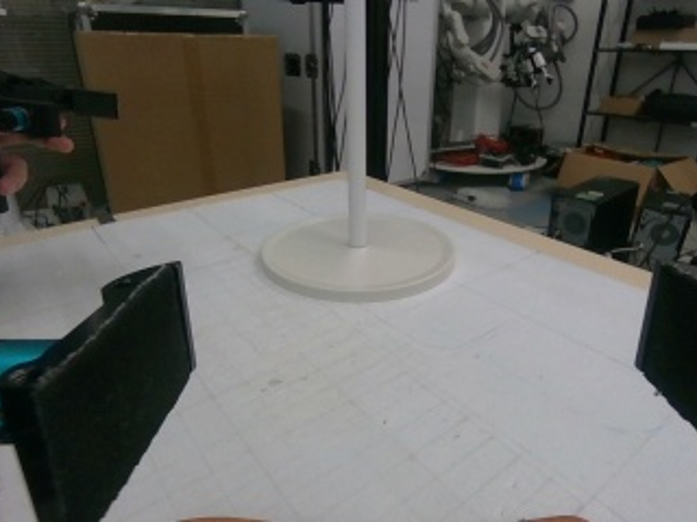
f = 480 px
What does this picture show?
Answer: A white pole on a round base stands on a white tabletop, seen between two dark gripper fingers in a cluttered workshop or lab.
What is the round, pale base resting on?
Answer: The white tabletop
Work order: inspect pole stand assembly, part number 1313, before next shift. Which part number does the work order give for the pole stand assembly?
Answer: 1313
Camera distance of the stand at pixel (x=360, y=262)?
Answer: 1.6ft
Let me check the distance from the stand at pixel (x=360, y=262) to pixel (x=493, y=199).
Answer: 8.7ft
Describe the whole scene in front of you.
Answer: Your two dark gripper fingers frame a white table with faint lines and marks on it, where a white pole rises from a round, pale base. Another dark gripping device and part of a hand are at the left edge. Behind the table are a large brown cardboard panel, some robotic equipment, black boxy devices on the floor and shelving.
